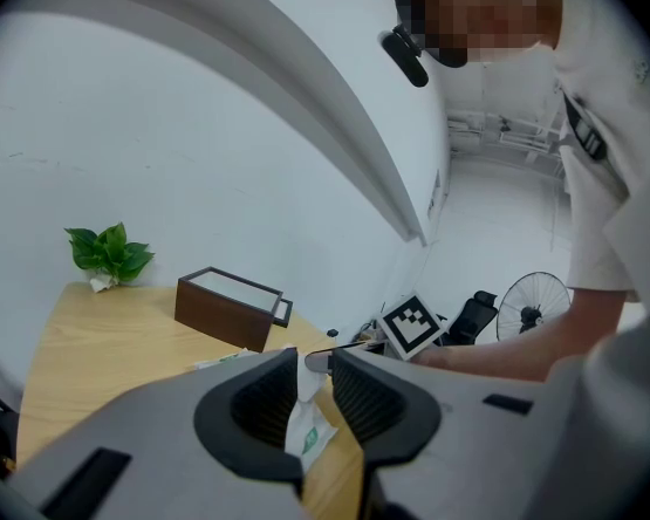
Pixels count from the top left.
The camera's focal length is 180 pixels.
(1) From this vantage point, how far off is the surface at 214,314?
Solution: 29.9 centimetres
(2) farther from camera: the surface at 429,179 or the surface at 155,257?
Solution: the surface at 429,179
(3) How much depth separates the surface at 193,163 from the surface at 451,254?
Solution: 202.9 centimetres
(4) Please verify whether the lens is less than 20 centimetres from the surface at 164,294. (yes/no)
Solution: no
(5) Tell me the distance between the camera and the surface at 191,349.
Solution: 25.0 centimetres
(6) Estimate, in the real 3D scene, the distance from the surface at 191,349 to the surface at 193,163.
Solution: 43.9 centimetres
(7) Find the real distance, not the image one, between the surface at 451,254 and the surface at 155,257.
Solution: 311.7 centimetres
